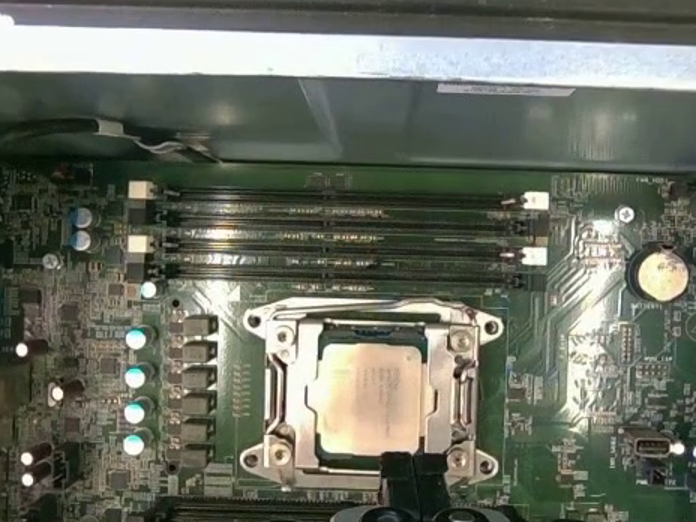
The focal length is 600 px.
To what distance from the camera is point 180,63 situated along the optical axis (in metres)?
0.089

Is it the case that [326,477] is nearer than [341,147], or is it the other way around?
[341,147]

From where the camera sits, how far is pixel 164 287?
0.241 meters

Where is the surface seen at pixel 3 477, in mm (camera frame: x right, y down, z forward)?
(-136, 86, 241)

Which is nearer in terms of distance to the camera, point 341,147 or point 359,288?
point 341,147

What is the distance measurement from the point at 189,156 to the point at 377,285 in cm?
8.9

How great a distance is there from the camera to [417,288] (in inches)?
9.27

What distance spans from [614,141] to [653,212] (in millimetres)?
67

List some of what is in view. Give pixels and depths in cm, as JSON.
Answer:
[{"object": "silvery cpu cover", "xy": [465, 398], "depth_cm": 23.0}]

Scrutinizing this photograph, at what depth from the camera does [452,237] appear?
23.4 centimetres

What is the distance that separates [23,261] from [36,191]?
29 mm

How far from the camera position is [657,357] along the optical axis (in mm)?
233

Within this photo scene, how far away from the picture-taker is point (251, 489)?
241mm

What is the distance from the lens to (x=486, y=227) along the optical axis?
232 millimetres

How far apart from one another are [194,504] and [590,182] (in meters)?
0.203

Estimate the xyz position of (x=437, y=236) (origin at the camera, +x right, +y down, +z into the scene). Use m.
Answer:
(0.035, -0.010, 0.234)

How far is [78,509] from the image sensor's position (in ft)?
0.801

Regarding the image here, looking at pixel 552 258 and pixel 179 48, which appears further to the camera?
pixel 552 258
